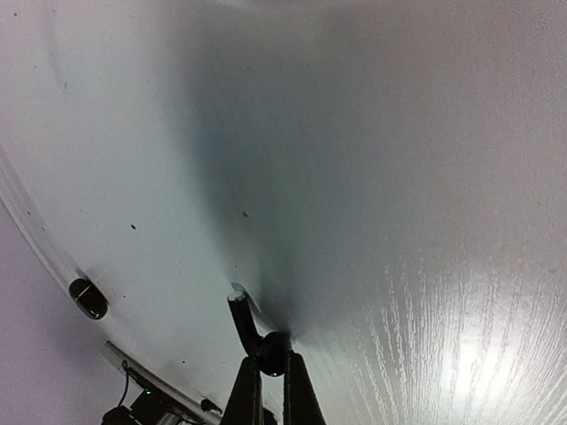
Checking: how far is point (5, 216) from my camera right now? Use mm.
~431 mm

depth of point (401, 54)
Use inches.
~1.5 in

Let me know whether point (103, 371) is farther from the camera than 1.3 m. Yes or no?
no

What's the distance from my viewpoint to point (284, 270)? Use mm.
~79 mm

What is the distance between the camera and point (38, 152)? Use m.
~0.136 m

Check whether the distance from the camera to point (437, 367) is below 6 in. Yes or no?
yes

